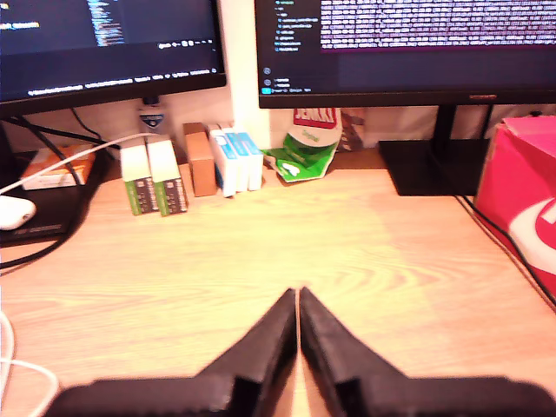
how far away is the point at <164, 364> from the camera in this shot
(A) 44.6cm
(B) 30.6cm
(B) 30.6cm
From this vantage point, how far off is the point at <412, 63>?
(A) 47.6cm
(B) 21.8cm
(A) 47.6cm
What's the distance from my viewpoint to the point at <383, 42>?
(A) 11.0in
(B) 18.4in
(B) 18.4in
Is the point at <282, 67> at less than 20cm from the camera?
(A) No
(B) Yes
(A) No
